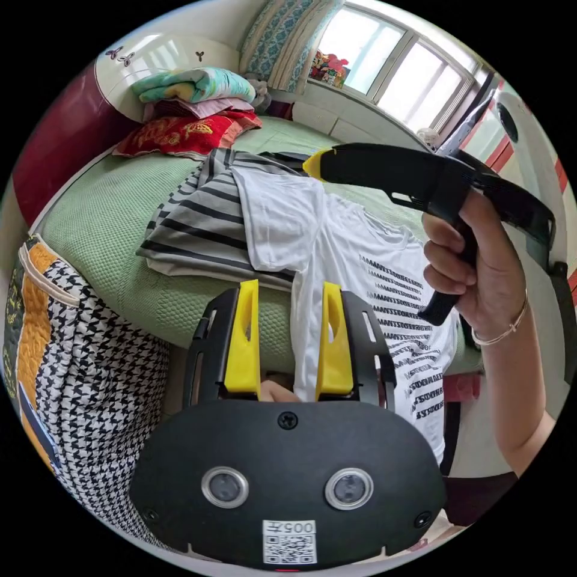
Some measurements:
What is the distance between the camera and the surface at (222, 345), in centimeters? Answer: Its depth is about 7.5 centimeters.
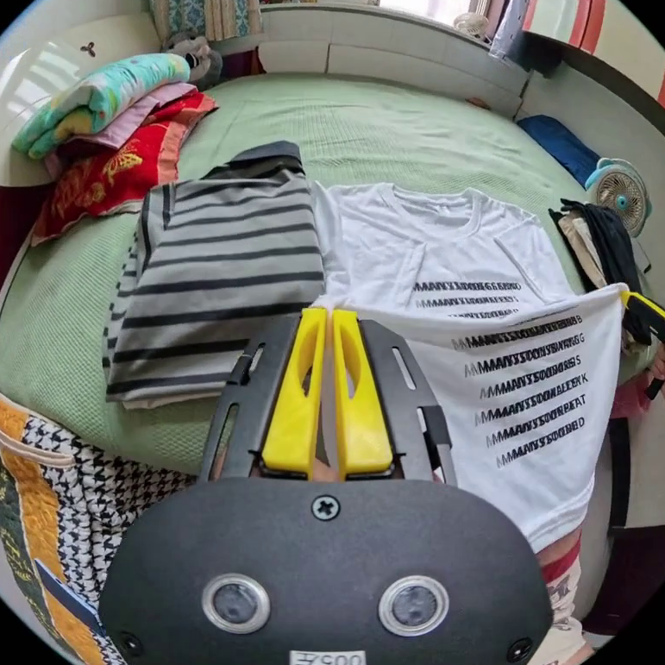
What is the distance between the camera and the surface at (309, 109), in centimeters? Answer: Its depth is about 57.3 centimeters.
